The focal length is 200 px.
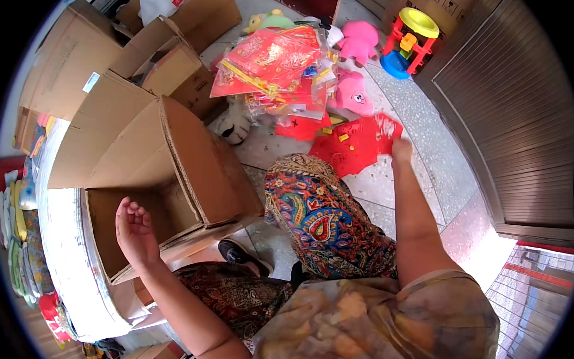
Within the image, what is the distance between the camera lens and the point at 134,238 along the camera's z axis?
0.746ft

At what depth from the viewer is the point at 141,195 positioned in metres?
0.77

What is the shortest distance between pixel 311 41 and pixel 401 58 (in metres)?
0.56

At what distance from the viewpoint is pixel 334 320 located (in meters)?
0.20

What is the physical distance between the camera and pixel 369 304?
0.19 meters

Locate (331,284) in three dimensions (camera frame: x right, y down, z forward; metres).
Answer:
(0.073, 0.171, 0.280)

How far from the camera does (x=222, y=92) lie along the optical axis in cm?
50.6

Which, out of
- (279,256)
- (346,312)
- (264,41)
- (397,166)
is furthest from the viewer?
(279,256)

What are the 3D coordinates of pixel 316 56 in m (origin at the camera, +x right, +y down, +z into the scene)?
(0.072, -0.317, 0.422)

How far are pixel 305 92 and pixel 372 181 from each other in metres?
0.41

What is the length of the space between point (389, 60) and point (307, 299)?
3.250 feet

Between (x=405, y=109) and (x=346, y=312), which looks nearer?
(x=346, y=312)

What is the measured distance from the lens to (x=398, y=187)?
0.37 meters

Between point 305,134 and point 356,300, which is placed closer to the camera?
point 356,300

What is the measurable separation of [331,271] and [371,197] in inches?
18.26

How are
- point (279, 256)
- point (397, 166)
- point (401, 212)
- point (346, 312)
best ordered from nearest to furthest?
point (346, 312)
point (401, 212)
point (397, 166)
point (279, 256)

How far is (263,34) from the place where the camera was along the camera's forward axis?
0.48 metres

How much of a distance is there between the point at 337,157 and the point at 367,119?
0.19m

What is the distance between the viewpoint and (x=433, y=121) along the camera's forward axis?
0.68 meters

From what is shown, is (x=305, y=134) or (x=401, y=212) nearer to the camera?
(x=401, y=212)

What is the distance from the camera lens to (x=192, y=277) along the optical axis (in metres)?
0.31

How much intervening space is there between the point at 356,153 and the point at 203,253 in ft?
2.33

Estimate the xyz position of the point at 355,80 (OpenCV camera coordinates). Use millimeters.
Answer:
(256, -381, 644)
